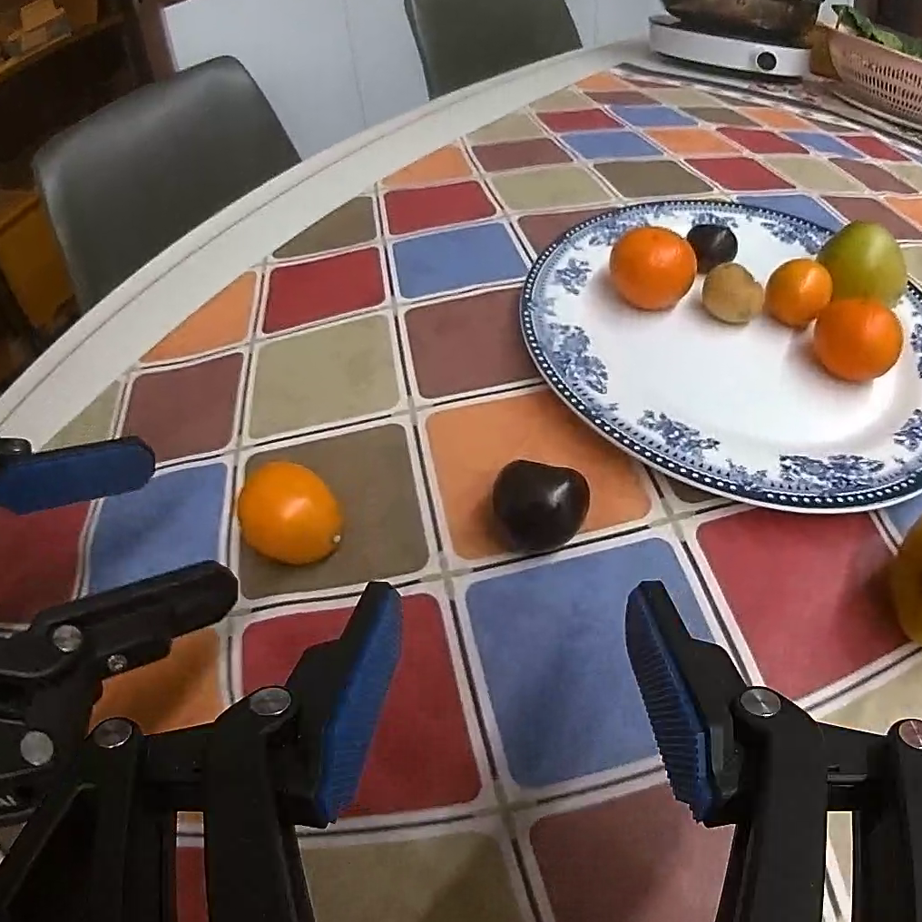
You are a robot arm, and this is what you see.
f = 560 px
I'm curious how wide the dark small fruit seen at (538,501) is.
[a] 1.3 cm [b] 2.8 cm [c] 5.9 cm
b
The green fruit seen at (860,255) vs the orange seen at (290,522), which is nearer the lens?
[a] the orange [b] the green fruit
a
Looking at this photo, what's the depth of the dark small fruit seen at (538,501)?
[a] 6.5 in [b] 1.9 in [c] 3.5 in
a
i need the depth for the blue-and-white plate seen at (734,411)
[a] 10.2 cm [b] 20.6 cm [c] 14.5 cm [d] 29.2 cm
b
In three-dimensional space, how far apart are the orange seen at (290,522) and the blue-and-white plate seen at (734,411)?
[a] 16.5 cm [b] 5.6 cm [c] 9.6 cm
a
